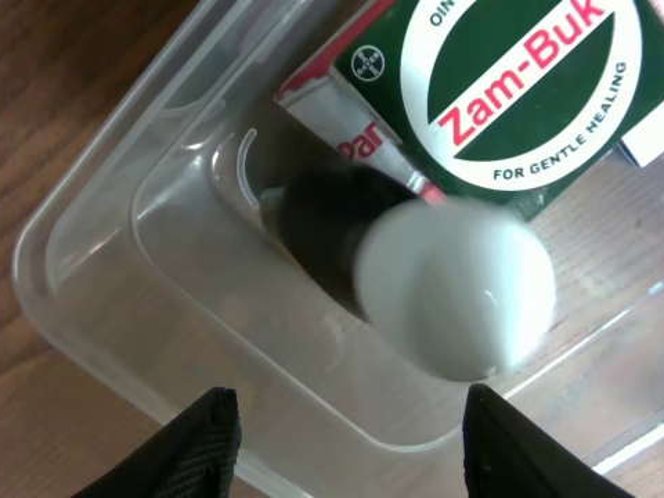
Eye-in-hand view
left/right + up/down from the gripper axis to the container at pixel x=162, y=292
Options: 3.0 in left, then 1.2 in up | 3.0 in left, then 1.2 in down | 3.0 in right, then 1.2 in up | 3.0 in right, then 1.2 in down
3.0 in left, then 1.2 in down
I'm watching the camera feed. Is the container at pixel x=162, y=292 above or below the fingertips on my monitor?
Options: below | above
above
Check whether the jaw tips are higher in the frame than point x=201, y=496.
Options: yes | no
yes
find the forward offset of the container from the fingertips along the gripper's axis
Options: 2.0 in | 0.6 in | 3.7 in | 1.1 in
3.7 in
